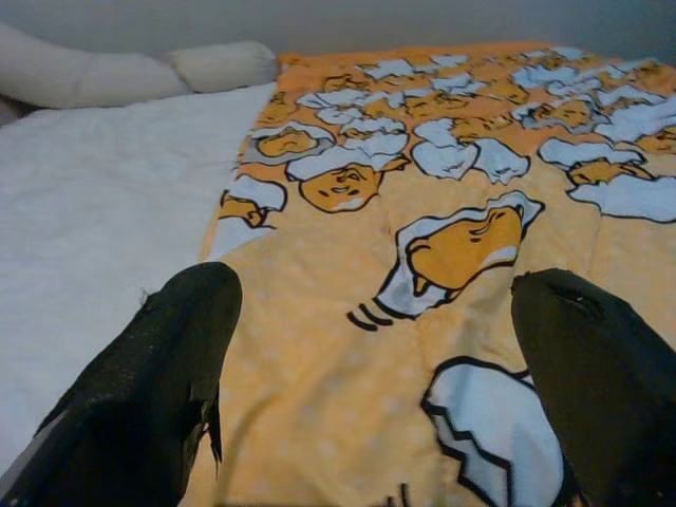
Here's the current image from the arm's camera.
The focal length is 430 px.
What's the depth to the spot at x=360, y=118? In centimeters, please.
It's roughly 83.6 centimeters from the lens.
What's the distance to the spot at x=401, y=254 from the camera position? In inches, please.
17.4 inches or so.
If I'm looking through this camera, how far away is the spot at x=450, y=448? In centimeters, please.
28.8 centimeters, roughly.
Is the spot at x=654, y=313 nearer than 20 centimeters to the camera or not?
Nope.
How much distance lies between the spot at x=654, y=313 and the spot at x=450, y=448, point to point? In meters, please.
My estimate is 0.214 meters.
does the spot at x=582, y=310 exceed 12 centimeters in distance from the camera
Nope.
